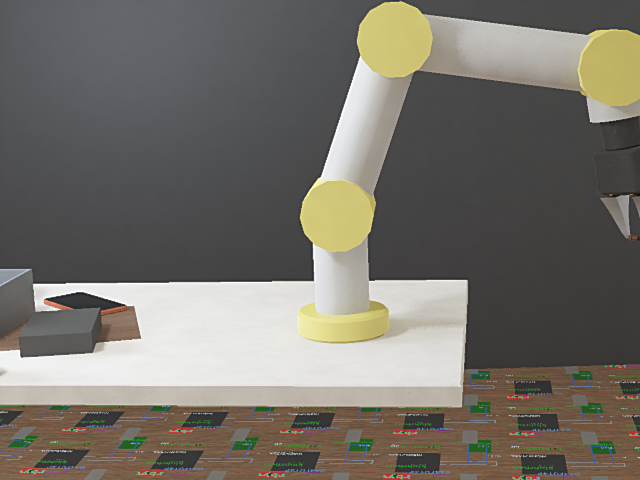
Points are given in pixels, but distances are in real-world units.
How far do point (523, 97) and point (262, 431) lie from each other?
1.494m

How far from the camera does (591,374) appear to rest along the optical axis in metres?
4.200

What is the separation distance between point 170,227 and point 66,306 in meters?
2.370

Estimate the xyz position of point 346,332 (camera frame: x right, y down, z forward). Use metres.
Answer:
(0.037, 0.130, 1.638)

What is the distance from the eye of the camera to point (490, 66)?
1.588 m

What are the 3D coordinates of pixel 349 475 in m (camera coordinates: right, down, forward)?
(0.085, 0.677, 3.349)

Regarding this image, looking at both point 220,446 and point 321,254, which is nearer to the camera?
point 321,254

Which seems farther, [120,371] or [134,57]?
[134,57]

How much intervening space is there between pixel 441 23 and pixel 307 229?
337 mm

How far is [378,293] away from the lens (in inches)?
76.42

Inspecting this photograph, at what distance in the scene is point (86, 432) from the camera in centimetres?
380.3

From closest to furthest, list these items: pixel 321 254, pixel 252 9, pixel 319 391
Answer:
pixel 319 391
pixel 321 254
pixel 252 9

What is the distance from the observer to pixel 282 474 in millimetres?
3377

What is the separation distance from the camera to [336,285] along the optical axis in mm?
1655

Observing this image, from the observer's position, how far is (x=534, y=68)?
5.189 ft

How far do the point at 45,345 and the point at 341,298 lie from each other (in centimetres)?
42.1

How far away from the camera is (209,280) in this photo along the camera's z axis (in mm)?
4294
